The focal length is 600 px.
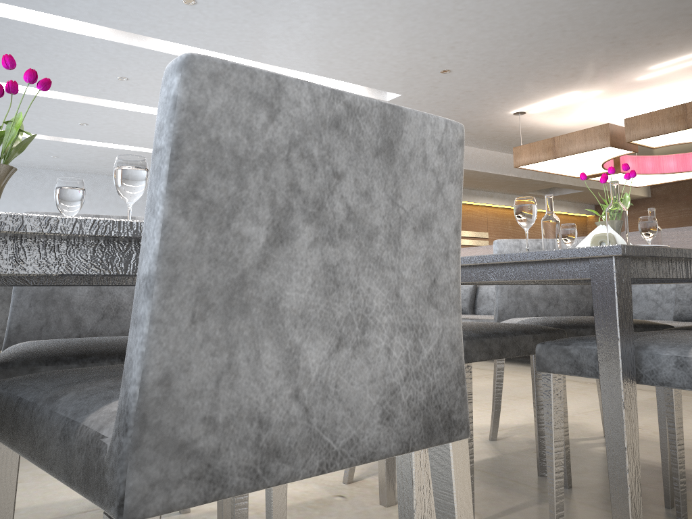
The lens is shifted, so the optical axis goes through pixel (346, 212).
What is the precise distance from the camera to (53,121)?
6710 millimetres

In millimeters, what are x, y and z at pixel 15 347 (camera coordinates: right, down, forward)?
(-658, 269, 1189)

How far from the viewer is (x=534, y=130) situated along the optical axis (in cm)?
727

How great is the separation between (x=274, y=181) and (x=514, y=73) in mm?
5229

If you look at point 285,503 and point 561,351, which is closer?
point 285,503

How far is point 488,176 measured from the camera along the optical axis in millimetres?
8444

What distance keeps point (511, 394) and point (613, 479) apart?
2311 mm

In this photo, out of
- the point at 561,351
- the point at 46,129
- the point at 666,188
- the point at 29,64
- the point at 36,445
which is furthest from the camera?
the point at 666,188

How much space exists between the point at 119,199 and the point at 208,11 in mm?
6405

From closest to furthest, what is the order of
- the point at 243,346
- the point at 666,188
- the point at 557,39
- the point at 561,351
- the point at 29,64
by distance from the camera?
1. the point at 243,346
2. the point at 561,351
3. the point at 557,39
4. the point at 29,64
5. the point at 666,188

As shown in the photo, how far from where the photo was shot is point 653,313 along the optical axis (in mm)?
4269

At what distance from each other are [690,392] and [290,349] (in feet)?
11.2

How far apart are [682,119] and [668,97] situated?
1.19 meters

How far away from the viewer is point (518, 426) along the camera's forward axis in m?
2.49

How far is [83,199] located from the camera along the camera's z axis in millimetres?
1117

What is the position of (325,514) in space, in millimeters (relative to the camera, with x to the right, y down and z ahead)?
(-52, 765, 1513)

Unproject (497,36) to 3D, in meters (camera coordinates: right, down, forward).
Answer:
(1.16, -1.35, 4.60)

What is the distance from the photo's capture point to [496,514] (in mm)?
1501

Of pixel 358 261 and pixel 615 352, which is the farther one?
pixel 615 352

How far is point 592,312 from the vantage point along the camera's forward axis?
2300 mm

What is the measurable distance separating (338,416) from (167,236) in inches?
9.9

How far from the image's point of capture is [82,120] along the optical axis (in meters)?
6.67
